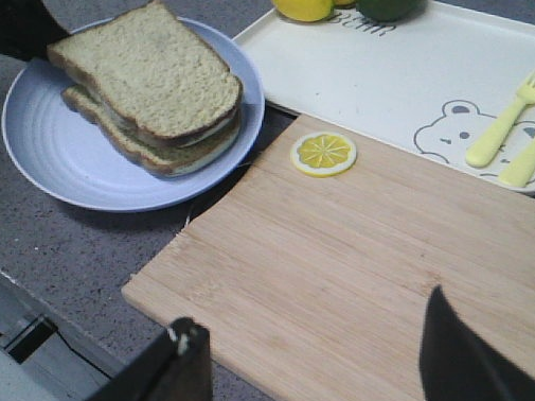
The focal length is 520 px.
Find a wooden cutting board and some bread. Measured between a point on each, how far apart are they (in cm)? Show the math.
Wooden cutting board: pixel (308, 274), depth ≈ 37.8 cm
Bread: pixel (167, 88), depth ≈ 44.8 cm
Offset across the image ≈ 19.2 cm
Depth offset = 44.8 - 37.8 = 7.0 cm
Distance = √(offset across the image² + depth offset²) = √(19.2² + 7.0²) = 20.4 cm
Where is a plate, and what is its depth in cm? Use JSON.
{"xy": [64, 154], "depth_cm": 48.4}
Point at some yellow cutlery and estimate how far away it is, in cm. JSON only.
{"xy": [518, 172], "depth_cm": 44.9}
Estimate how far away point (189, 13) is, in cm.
68.4
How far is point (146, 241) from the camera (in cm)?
42.6
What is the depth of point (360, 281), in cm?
37.2
